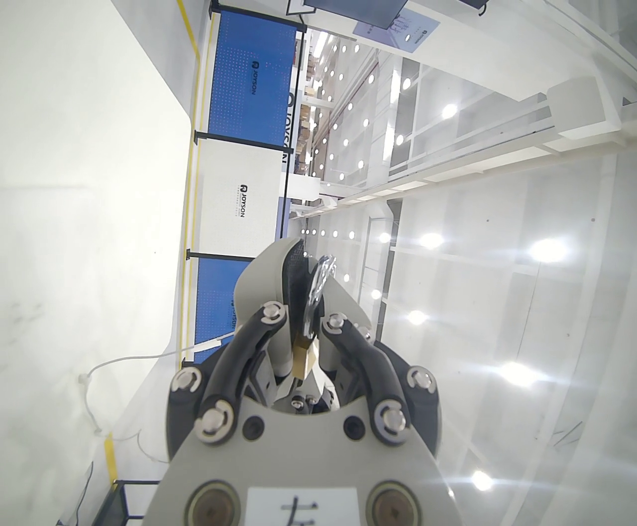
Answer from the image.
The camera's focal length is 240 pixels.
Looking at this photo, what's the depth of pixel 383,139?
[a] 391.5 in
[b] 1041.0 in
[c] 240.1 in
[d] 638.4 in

c

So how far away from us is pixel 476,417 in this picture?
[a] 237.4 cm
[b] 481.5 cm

b

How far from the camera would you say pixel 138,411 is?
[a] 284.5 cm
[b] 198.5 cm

b

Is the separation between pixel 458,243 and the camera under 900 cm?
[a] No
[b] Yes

b

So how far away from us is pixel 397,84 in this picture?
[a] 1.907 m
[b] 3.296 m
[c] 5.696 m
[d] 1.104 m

c

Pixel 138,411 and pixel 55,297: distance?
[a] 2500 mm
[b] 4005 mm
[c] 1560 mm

a

